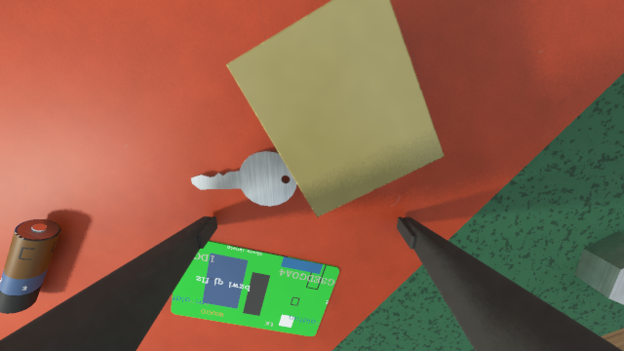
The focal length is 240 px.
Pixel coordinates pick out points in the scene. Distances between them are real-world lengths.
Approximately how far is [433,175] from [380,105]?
64 mm

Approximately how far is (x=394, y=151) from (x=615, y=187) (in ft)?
0.454

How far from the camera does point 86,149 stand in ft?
0.349

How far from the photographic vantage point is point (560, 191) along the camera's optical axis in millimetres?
122

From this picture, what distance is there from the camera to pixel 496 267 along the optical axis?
137 mm

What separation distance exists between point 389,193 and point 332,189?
52mm

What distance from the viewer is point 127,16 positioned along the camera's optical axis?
0.090 m

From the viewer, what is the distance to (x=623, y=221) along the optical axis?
5.08 inches

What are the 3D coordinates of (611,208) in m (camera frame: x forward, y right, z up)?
(0.126, 0.157, -0.017)

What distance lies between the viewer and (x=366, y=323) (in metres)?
0.148

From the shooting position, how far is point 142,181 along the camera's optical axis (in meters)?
0.112

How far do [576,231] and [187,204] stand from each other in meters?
0.204

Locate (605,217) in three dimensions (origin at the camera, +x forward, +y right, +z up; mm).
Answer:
(128, 156, -22)

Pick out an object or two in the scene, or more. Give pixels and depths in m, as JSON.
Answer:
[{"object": "card", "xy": [254, 290], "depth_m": 0.135}, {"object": "key", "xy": [254, 178], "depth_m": 0.110}, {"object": "block", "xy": [340, 101], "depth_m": 0.068}, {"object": "battery", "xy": [27, 264], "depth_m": 0.110}]

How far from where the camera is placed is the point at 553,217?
0.416ft
